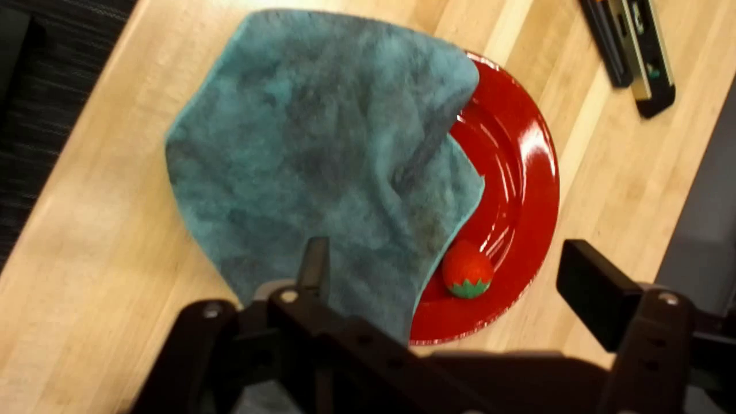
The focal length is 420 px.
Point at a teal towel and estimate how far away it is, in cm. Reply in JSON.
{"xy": [313, 151], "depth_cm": 31.3}
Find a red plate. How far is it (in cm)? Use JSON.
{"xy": [499, 131], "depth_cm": 38.7}
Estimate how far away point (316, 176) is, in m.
0.317
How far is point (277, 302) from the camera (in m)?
0.110
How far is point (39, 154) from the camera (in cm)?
108.6
